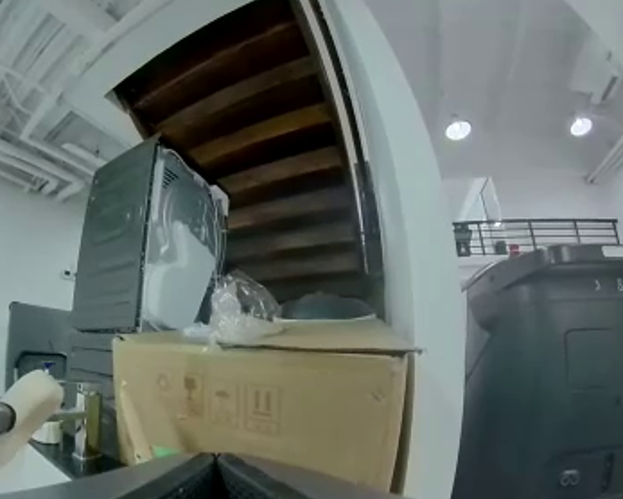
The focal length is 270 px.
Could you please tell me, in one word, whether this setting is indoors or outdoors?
Indoors
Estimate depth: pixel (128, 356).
39.2 centimeters
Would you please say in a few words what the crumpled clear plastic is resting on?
On top of the cardboard box
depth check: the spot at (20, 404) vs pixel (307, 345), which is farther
pixel (307, 345)
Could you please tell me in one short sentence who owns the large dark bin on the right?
I'm sorry, but the photo can't tell me who owns the bin.
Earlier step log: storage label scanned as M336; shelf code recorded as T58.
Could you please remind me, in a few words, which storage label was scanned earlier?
The storage label was M336.
